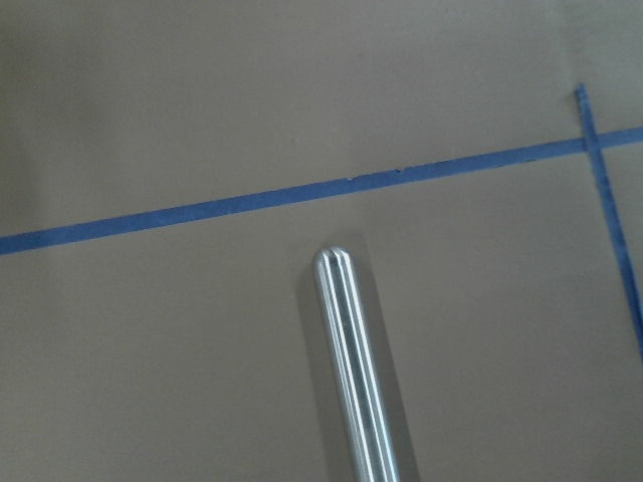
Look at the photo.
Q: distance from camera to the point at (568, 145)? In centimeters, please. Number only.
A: 30.8
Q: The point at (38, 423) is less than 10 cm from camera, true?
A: nope
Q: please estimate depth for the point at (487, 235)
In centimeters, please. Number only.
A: 29.5
